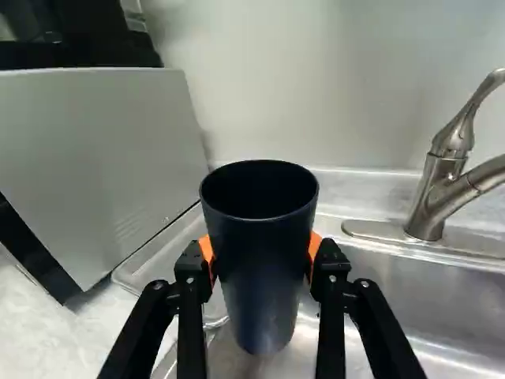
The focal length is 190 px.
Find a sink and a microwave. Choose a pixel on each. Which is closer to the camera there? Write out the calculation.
Sink: at (409, 299), depth ≈ 34.1 cm
Microwave: at (95, 157), depth ≈ 27.6 cm
Compare the depths: 27.6 < 34.1
Closer: microwave
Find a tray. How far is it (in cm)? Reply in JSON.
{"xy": [170, 257], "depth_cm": 37.2}
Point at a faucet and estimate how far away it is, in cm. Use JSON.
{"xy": [433, 194], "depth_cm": 28.1}
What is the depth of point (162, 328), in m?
0.11
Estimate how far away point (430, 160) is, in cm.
27.8
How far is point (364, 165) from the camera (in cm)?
42.0
